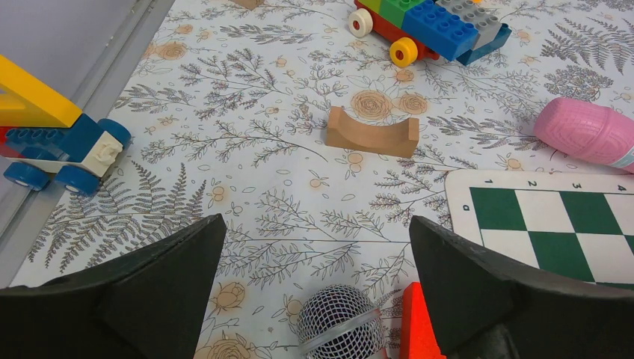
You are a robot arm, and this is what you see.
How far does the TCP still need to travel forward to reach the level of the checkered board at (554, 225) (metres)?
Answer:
0.052 metres
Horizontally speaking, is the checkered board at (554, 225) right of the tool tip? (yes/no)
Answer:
Yes
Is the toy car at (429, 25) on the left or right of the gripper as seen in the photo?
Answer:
Right
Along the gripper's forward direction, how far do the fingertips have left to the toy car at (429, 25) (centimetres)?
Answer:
22.3 centimetres
